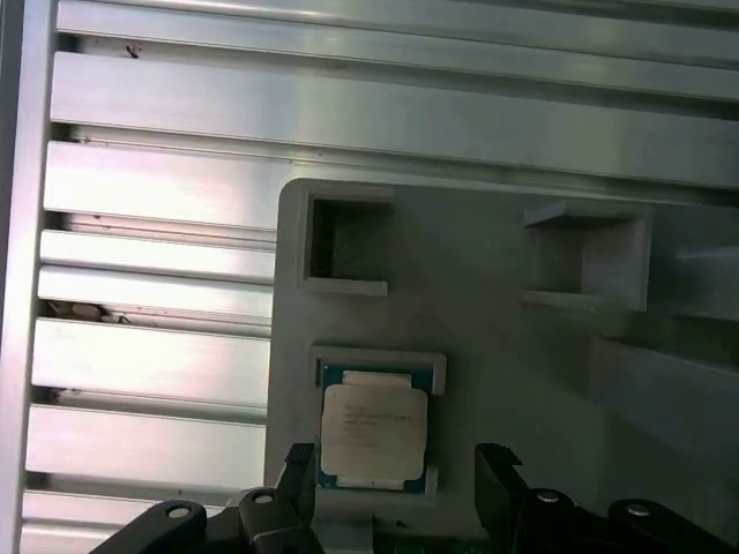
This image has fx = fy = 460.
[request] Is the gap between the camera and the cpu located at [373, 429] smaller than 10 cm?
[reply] No.
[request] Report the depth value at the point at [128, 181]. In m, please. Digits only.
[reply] 0.204
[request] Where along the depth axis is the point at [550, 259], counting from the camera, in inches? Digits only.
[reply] 7.9
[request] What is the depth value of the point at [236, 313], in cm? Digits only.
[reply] 20.6
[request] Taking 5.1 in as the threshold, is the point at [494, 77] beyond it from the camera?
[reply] Yes.
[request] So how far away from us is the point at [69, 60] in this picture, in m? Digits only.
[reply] 0.201
